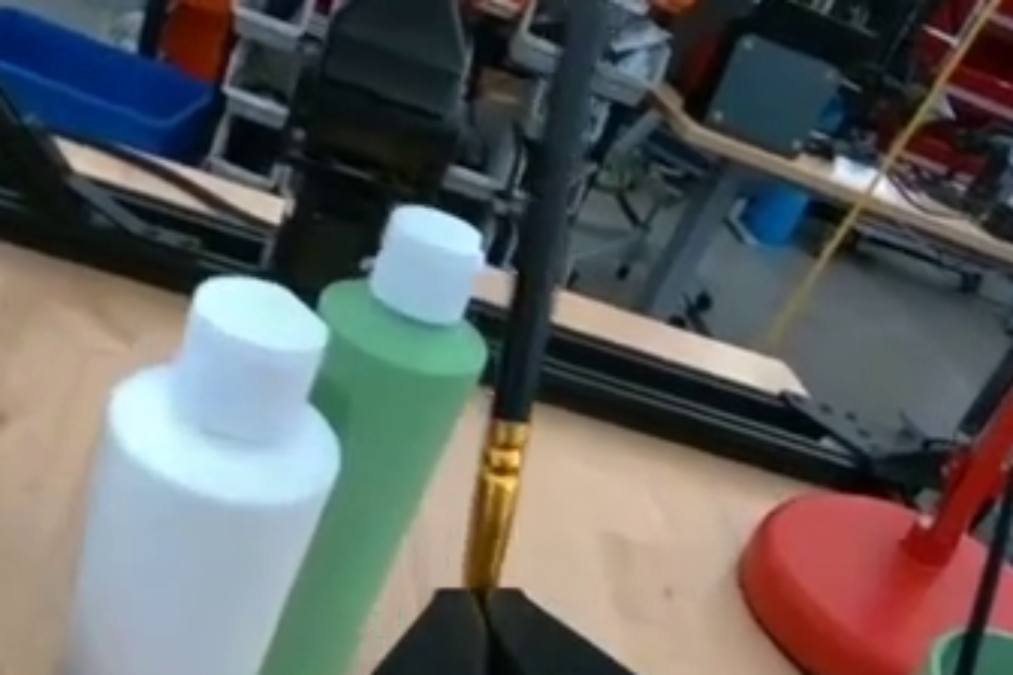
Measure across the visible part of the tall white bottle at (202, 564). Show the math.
Physical size ≈ 4.3 cm
Edges: (86, 534), (288, 587)
Size in pixels = √((288 - 86)² + (587 - 534)²) = 209 px
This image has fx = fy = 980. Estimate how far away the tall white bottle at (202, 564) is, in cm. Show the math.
Distance = focal length × physical size / size in pixels = 980 × 4.3 / 209 = 20.2 cm
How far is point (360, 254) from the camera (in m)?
0.523
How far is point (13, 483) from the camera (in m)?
0.368
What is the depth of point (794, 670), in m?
0.435
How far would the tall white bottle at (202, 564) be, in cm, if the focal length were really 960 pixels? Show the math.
Distance = focal length × physical size / size in pixels = 960 × 4.3 / 209 = 19.8 cm
